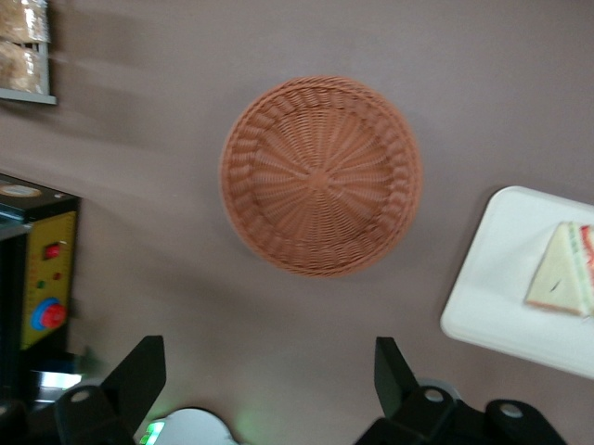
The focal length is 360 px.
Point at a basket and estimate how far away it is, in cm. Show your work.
Position in the image: (320, 177)
Opposite edges: (219, 176), (422, 176)
Apparent size = 422 - 219 = 203 px
Physical size ≈ 29.4 cm
Depth = focal length * physical size / apparent size = 360 * 29.4 / 203 = 52.1 cm
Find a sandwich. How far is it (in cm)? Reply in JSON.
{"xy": [561, 283], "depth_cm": 56.4}
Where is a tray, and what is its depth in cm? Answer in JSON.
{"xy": [506, 297], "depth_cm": 58.2}
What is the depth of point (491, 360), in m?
0.615
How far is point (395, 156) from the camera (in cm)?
52.6
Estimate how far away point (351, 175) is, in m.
0.559
